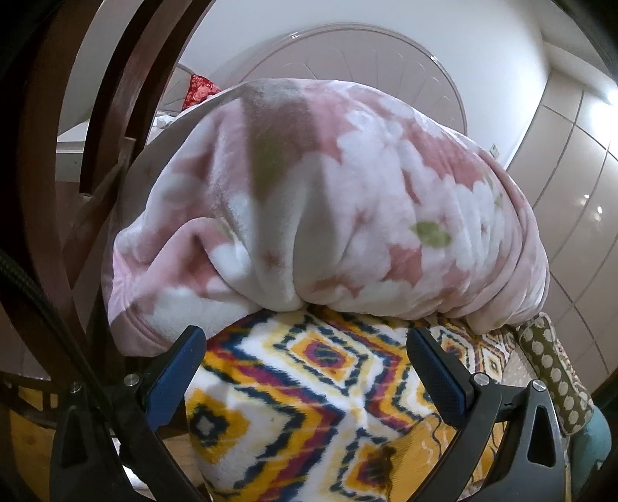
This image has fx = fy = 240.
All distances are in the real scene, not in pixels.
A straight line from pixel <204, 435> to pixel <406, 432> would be 18.8 centimetres long.
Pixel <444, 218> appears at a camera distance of 20.9 centimetres.
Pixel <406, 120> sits 20.7 centimetres from the camera.
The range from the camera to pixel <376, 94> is 21.3 centimetres.
